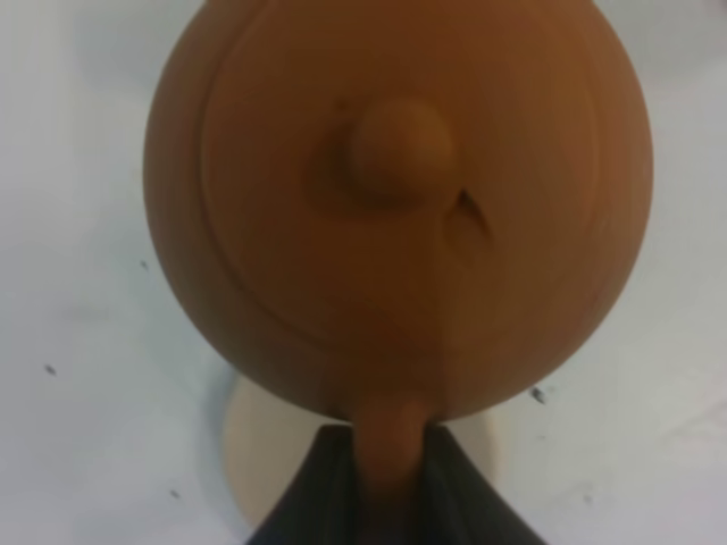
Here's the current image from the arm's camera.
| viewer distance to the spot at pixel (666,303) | 24.5 centimeters |
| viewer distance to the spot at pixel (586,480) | 26.2 centimeters |
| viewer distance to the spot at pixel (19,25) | 28.1 centimeters |
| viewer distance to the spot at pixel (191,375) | 30.0 centimeters |
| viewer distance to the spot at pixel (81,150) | 28.6 centimeters |
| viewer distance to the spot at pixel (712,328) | 24.2 centimeters |
